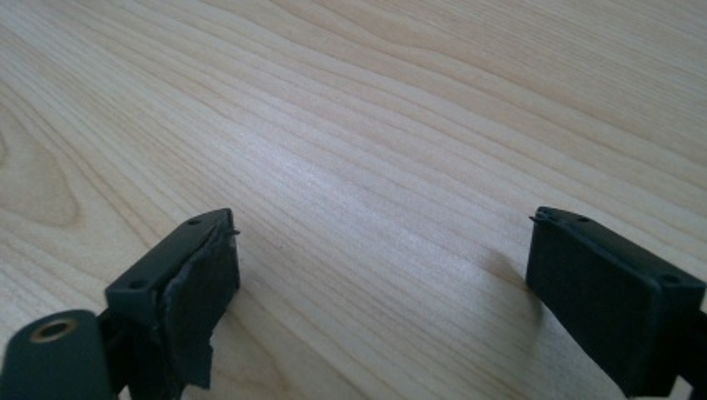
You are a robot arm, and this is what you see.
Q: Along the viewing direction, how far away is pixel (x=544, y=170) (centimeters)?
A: approx. 12.3 cm
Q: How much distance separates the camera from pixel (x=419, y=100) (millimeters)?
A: approx. 135 mm
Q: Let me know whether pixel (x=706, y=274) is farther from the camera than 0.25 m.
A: no
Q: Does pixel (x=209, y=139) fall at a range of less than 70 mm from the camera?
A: no
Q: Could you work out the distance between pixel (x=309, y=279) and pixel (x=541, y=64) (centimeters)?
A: approx. 12.4 cm
